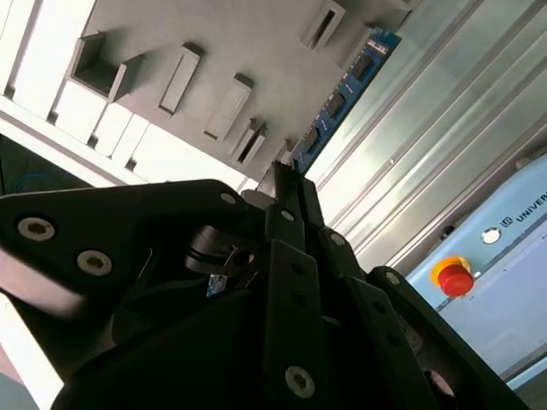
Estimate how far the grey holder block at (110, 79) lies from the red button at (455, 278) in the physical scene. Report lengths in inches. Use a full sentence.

distance from the red button at (455, 278) to the grey holder block at (110, 79) is roughly 13.4 inches

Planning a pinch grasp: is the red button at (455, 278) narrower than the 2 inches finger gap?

yep

